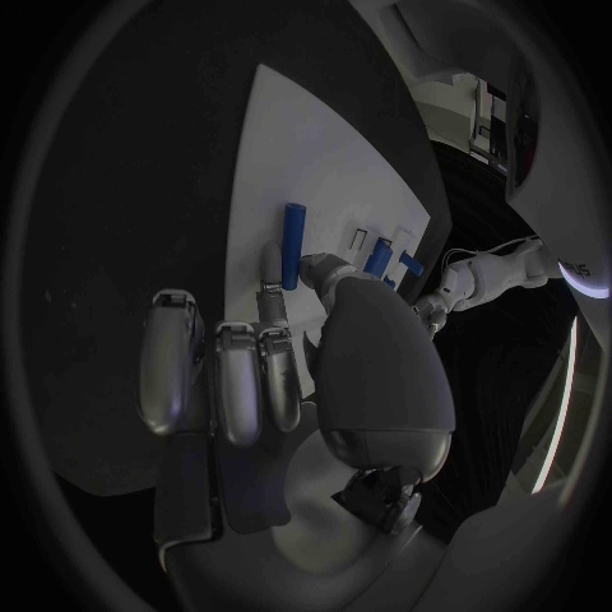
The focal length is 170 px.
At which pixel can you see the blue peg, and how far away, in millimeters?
(293,246), 126 millimeters

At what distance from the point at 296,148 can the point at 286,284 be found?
0.282ft

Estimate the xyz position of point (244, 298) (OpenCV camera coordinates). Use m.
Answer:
(-0.047, -0.004, 0.138)

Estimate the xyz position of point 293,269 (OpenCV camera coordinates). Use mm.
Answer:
(-6, -23, 138)

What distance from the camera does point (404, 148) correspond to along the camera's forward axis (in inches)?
6.07

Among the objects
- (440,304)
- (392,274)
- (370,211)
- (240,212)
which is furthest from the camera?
(440,304)

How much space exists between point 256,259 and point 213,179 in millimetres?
57

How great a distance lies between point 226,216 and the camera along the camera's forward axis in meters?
0.10

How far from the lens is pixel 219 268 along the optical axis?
11.5cm

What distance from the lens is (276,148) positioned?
0.09 meters

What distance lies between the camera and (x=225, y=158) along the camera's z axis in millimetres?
81

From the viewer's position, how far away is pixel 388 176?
0.16 m

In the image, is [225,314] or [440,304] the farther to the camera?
[440,304]

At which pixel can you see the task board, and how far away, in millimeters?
(320, 153), 110 millimeters

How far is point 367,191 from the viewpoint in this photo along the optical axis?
0.16 meters

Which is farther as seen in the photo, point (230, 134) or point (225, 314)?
point (225, 314)

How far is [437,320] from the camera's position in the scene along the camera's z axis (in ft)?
1.28

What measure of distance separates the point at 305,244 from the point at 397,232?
170 mm

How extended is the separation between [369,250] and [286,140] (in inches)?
5.20
